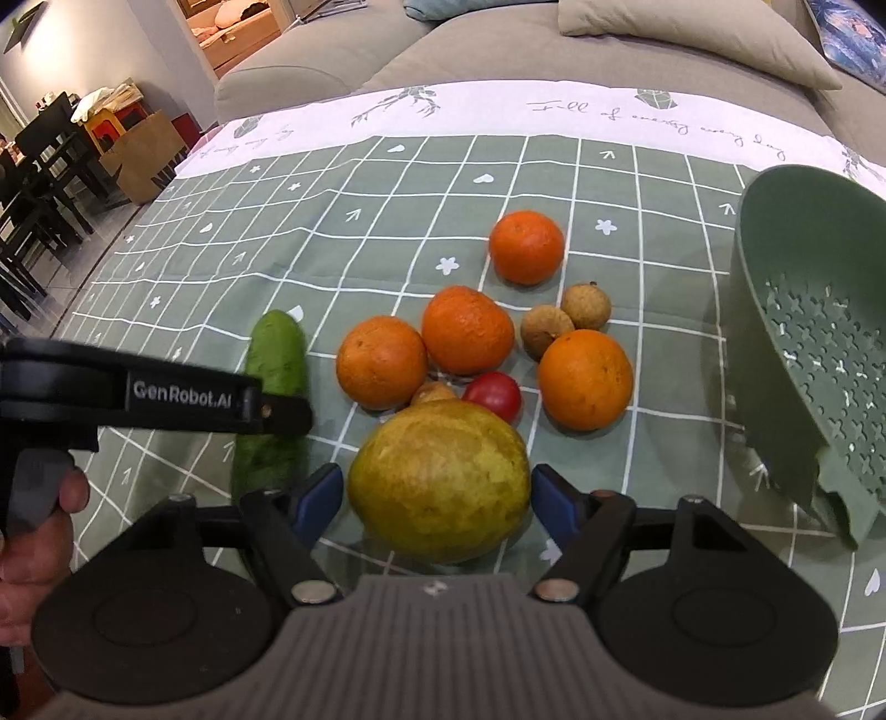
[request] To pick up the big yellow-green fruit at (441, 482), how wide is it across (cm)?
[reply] approx. 6 cm
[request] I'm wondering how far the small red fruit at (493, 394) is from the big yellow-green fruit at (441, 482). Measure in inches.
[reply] approx. 3 in
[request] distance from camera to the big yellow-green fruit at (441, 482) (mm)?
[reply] approx. 116 mm
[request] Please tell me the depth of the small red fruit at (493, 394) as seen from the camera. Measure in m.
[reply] approx. 0.18 m
